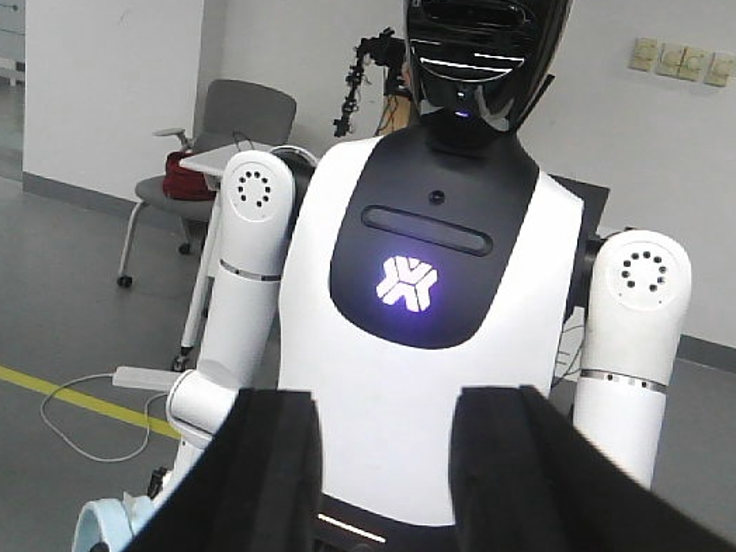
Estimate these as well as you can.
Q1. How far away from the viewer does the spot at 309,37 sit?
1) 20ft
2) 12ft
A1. 2) 12ft

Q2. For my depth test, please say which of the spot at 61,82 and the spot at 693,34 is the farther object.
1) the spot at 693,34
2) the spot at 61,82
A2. 2) the spot at 61,82

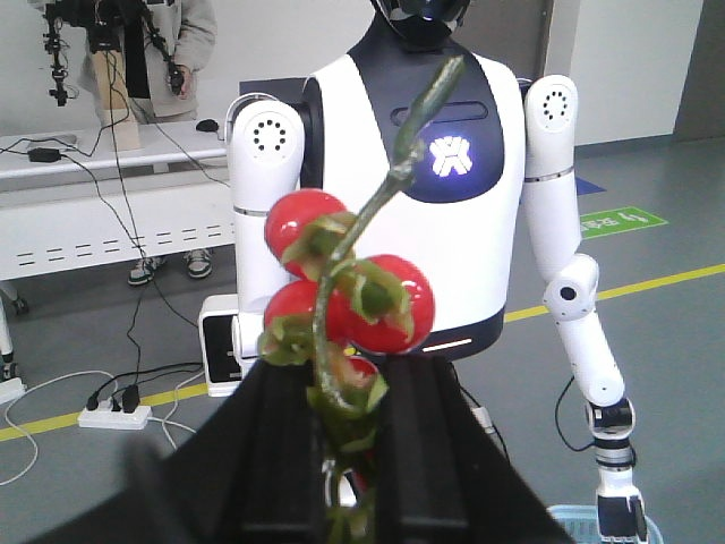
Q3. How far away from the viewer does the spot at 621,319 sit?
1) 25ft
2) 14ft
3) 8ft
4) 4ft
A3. 3) 8ft

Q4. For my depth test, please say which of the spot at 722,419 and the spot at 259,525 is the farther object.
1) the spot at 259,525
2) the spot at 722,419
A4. 2) the spot at 722,419

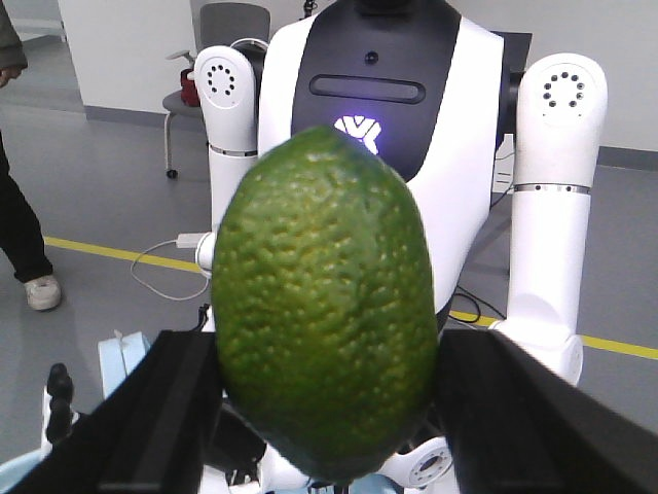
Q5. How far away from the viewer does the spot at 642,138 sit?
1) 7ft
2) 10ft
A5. 2) 10ft

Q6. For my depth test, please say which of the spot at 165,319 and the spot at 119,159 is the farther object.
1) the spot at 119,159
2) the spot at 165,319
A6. 1) the spot at 119,159

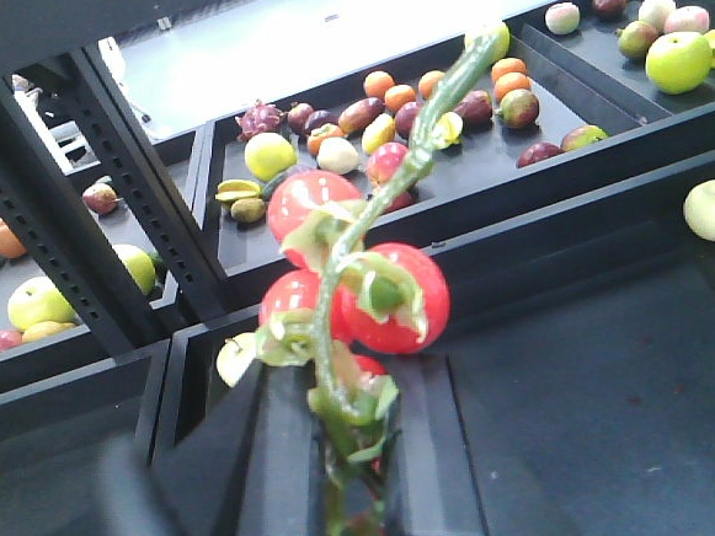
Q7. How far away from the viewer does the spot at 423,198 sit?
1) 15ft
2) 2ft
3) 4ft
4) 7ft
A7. 3) 4ft

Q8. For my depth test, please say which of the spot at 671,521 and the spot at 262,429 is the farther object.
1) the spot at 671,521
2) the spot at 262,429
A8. 1) the spot at 671,521

